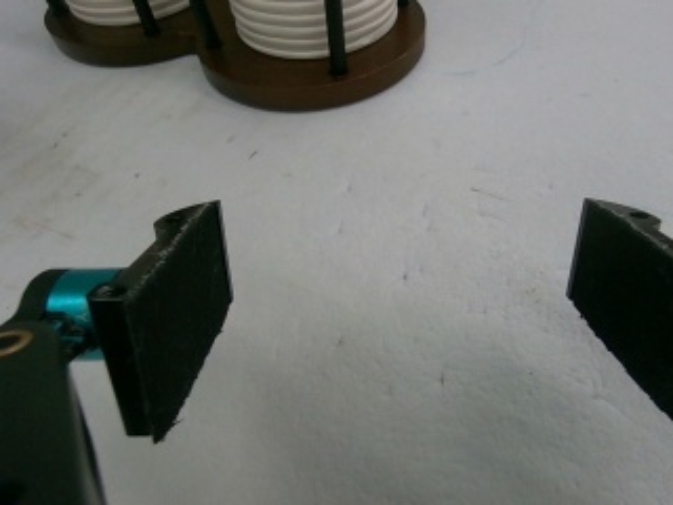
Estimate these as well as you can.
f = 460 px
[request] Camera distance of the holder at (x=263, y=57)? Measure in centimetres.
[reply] 19.8 cm
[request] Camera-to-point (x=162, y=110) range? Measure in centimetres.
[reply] 20.2 cm
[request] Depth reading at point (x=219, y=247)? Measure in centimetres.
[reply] 10.3 cm
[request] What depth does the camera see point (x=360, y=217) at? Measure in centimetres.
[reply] 15.2 cm
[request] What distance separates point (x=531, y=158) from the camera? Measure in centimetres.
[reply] 16.0 cm
